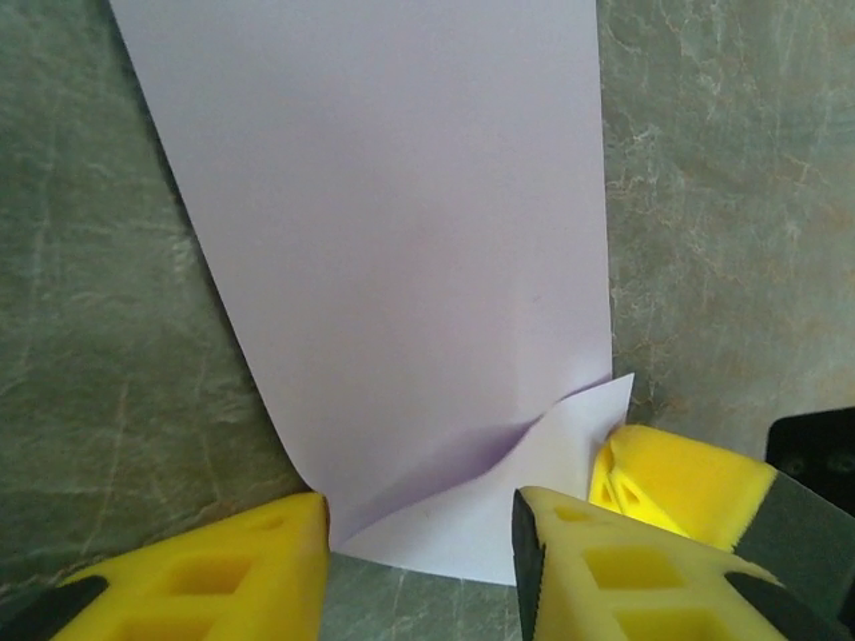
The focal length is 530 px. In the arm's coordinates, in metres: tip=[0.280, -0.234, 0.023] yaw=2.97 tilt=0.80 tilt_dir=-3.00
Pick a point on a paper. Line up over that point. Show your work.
Paper: pixel (388, 160)
Going straight down, the gripper lands at: (380, 488)
Offset right in the image ≈ 0.005 m
Offset up in the image ≈ 0.062 m
Image right, in the arm's axes = (cos(yaw), sin(yaw)) = (cos(2.97), sin(2.97)) = (-0.985, 0.171)
Image up, in the arm's axes = (-sin(yaw), cos(yaw)) = (-0.171, -0.985)
Move = offset right × image right + offset up × image up = 0.005 × (-0.985, 0.171) + 0.062 × (-0.171, -0.985) = (-0.016, -0.060) m
Target = tip + move = (0.280, -0.234) + (-0.016, -0.060) = (0.264, -0.294) m
Length of the move = √((-0.016)² + (-0.060)²) = 0.062 m
Already lined up (within 0.02 m)? 0.062 ≥ 0.02, so no
